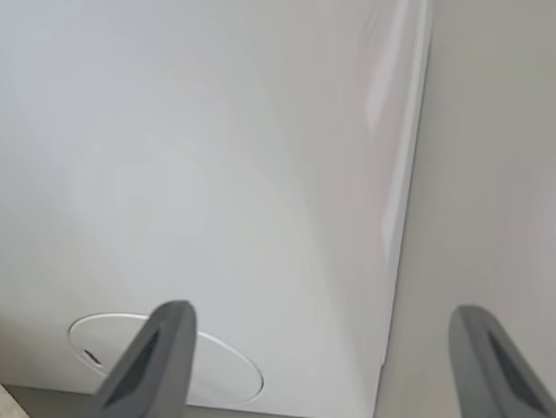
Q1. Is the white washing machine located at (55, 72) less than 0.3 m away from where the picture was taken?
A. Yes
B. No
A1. A.

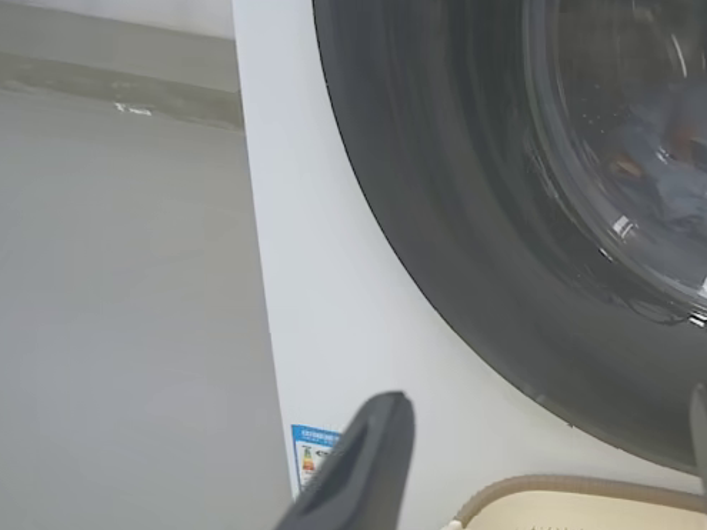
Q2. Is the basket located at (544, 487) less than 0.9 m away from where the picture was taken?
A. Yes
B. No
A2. A.

